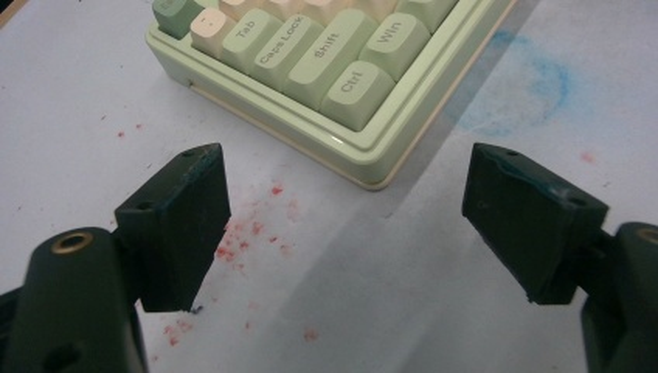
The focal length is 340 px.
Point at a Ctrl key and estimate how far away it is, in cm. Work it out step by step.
Pixel: (359, 90)
Endpoints: (337, 120), (377, 67)
Span in pixels = √((377 − 337)² + (120 − 67)²) = 66 px
Real span ≈ 2.2 cm
Distance from the camera = focal length × real span / span in pixels = 340 × 2.2 / 66 = 11.3 cm
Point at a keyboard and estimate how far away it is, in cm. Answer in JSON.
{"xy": [339, 72], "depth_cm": 12.3}
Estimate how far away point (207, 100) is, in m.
0.18
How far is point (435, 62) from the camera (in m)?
0.12
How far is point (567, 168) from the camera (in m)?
0.11
